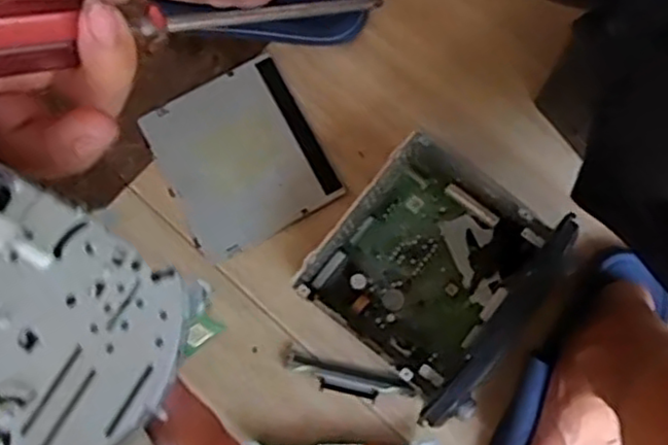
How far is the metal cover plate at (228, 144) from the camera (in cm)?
73.4
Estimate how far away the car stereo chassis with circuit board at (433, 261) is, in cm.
65.8
